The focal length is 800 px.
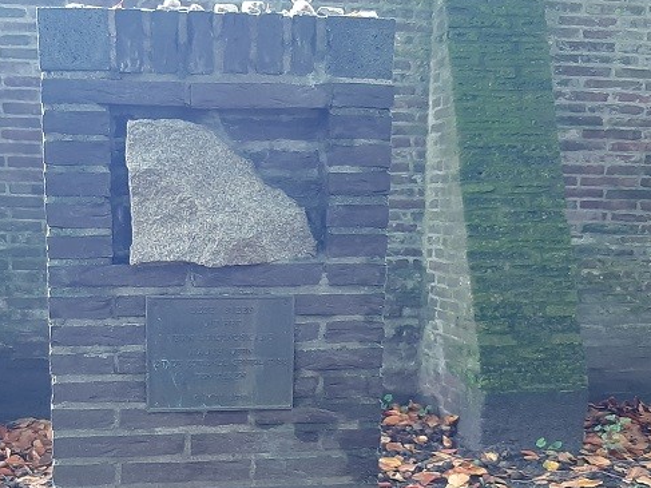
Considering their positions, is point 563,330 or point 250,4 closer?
point 250,4

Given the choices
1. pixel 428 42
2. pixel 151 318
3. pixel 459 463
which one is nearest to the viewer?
pixel 151 318

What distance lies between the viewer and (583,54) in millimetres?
6395

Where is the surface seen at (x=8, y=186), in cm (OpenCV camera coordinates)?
(-225, -41, 554)

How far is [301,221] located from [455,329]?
3161 mm

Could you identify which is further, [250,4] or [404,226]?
[404,226]

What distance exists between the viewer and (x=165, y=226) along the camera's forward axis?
8.44 ft

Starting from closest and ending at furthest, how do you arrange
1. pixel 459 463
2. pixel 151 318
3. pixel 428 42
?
pixel 151 318 < pixel 459 463 < pixel 428 42

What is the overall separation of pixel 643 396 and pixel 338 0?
3926mm

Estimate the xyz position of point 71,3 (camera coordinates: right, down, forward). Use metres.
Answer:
(-1.82, -1.71, 5.76)

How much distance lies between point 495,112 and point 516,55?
1.57ft

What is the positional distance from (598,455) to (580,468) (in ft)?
1.11

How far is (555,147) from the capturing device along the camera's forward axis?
18.7ft

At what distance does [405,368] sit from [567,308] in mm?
1402

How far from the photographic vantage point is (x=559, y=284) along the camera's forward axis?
5442mm

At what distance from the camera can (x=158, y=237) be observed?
257 centimetres

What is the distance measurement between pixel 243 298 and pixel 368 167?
60 cm

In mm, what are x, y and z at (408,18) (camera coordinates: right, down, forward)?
(589, -1640, 6135)

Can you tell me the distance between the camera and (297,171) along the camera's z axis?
275cm

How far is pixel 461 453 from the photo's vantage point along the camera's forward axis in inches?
206

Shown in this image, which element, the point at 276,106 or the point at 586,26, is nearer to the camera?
the point at 276,106

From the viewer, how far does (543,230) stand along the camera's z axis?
18.0 feet

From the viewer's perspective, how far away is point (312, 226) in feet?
8.97
